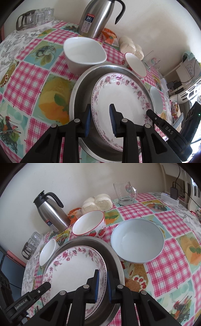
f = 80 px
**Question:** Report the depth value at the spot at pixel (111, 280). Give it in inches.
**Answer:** 3.5 inches

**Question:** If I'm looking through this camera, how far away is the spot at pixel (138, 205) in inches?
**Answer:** 10.9 inches

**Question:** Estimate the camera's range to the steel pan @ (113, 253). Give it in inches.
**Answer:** 5.4 inches

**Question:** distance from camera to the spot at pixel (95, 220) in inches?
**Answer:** 10.2 inches

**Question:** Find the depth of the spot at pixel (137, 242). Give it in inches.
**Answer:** 6.5 inches

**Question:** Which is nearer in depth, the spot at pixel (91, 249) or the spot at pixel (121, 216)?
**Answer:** the spot at pixel (91, 249)

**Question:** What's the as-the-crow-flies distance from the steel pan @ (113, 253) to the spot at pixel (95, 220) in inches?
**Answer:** 6.8 inches

